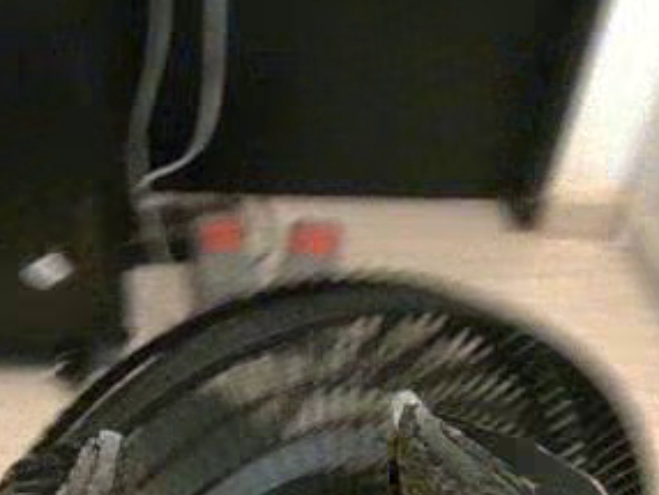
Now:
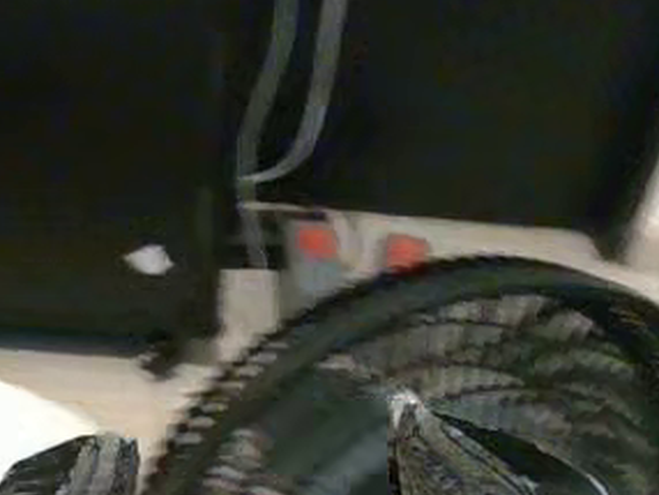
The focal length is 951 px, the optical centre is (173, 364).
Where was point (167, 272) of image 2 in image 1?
[69, 280]
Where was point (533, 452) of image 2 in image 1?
on the gripper
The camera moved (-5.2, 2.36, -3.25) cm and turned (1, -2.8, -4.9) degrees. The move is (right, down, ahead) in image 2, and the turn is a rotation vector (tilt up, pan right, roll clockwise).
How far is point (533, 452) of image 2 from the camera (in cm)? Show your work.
Match in image 1: it moves with the camera, so can't triangulate
Depth by eye ≈ 8.7 cm
